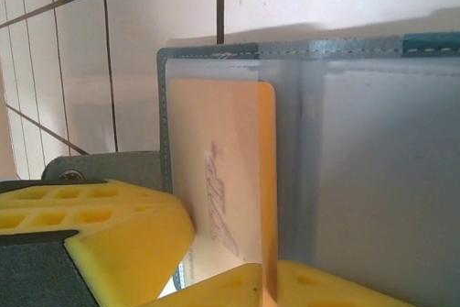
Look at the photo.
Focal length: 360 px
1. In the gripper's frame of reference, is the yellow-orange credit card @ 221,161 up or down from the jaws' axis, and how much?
up by 2.1 cm
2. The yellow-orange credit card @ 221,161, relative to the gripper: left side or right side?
left
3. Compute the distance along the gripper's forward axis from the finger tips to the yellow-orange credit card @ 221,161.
about 2.4 cm
